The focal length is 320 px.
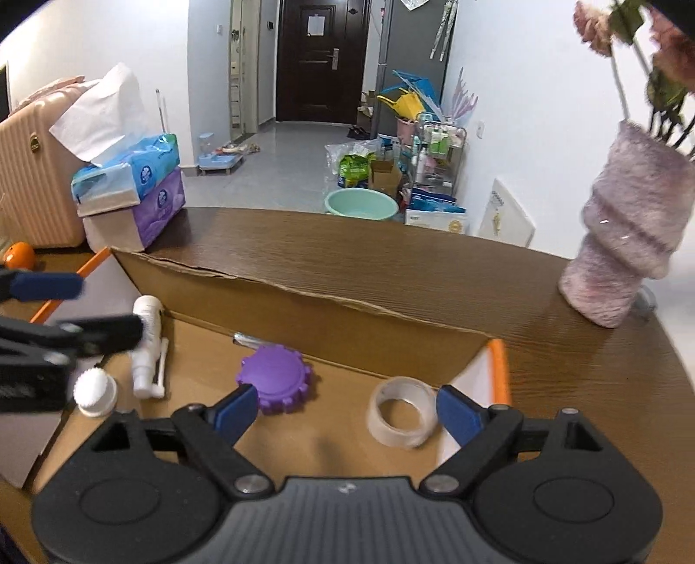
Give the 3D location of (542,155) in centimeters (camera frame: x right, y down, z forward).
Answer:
(60.6, -49.4, 79.4)

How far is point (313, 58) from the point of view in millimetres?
3207

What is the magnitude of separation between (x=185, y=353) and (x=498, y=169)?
1.320m

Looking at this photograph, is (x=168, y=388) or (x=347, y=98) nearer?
(x=168, y=388)

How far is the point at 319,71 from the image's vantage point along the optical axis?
10.961ft

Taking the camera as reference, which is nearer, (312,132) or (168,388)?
(168,388)

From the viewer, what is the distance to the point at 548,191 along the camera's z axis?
77.3 cm

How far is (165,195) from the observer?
357 millimetres

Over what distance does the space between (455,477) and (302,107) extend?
466.7cm

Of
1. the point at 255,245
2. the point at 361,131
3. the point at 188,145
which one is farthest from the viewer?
the point at 361,131

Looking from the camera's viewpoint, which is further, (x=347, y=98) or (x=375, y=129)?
(x=347, y=98)

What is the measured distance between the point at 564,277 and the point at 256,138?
381.1cm

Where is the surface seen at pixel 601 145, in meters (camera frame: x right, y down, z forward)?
(0.594, -0.393, 0.506)

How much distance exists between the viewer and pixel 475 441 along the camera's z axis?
72 mm

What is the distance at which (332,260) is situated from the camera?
352mm

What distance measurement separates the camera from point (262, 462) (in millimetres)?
188

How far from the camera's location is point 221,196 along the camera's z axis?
7.108ft

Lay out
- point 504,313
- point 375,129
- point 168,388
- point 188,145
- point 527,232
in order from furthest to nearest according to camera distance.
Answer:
point 375,129 → point 188,145 → point 527,232 → point 504,313 → point 168,388

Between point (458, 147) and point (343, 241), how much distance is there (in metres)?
1.527

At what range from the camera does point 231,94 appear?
2.627 meters

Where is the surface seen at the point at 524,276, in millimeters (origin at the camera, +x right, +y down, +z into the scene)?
(224, -47, 369)

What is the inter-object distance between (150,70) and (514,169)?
2.620 metres

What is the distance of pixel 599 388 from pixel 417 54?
8.920 feet
